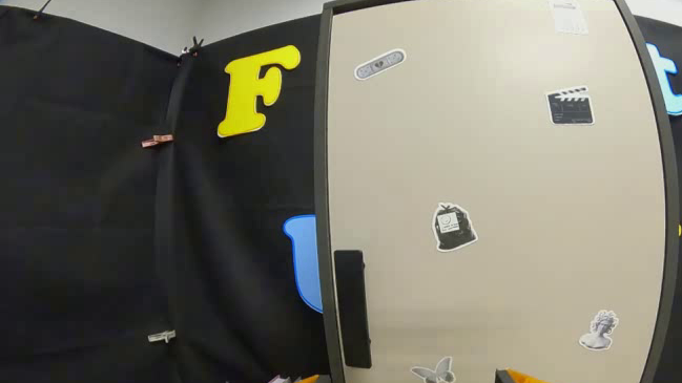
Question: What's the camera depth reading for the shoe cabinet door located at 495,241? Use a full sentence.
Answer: Seen from the camera, the shoe cabinet door located at 495,241 lies at a depth of 304 mm.

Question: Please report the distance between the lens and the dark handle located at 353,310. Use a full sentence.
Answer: Seen from the camera, the dark handle located at 353,310 lies at a depth of 353 mm.

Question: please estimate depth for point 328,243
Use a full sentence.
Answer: Measured from the camera, point 328,243 is 385 mm away.

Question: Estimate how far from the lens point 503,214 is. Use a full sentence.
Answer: The z-distance from the camera to point 503,214 is 302 mm.

